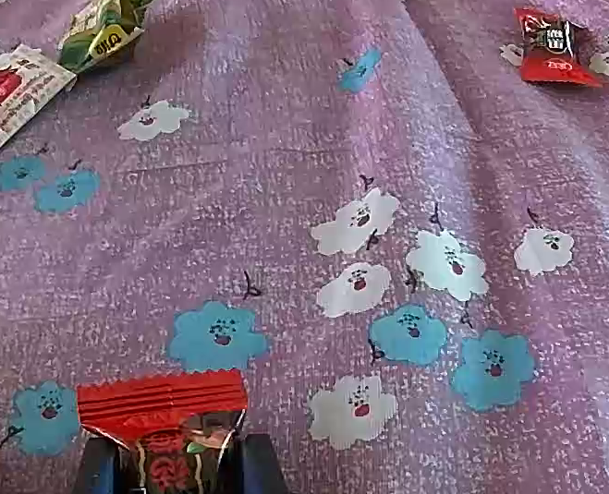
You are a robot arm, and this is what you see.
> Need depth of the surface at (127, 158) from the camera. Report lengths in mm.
About 192 mm
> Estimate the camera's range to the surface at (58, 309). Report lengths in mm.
About 150 mm
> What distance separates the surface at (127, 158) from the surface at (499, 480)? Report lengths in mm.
About 156 mm
